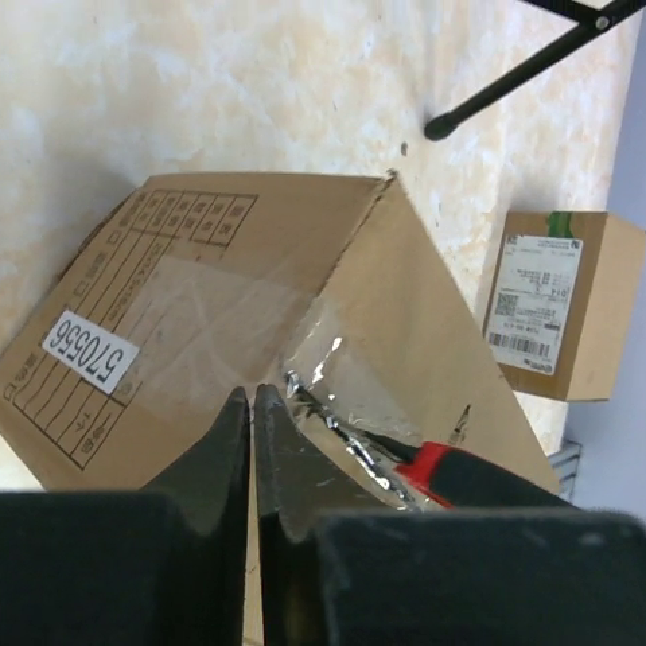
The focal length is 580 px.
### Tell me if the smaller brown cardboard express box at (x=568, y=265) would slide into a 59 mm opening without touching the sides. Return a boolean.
False

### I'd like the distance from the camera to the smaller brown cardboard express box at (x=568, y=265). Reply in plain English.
The smaller brown cardboard express box at (x=568, y=265) is at a depth of 542 mm.

